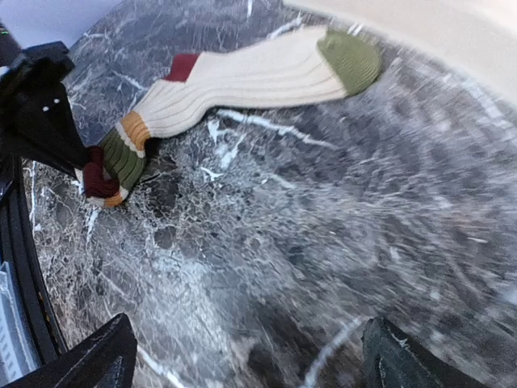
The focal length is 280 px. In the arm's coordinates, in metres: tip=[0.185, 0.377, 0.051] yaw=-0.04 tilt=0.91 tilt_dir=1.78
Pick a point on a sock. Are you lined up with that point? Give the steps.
Sock: pixel (313, 65)
Where the gripper would land if it went straight down: (273, 329)
Offset right in the image ≈ 0.036 m
Offset up in the image ≈ 0.163 m
Image right, in the arm's axes = (cos(yaw), sin(yaw)) = (cos(-0.04), sin(-0.04)) = (0.999, -0.040)
Image up, in the arm's axes = (-sin(yaw), cos(yaw)) = (0.040, 0.999)
Move = offset right × image right + offset up × image up = 0.036 × (0.999, -0.040) + 0.163 × (0.040, 0.999) = (0.042, 0.161) m
Target = tip + move = (0.185, 0.377) + (0.042, 0.161) = (0.227, 0.538) m
Length of the move = √(0.042² + 0.161²) = 0.166 m
Lined up (within 0.02 m)? 0.166 ≥ 0.02, so no
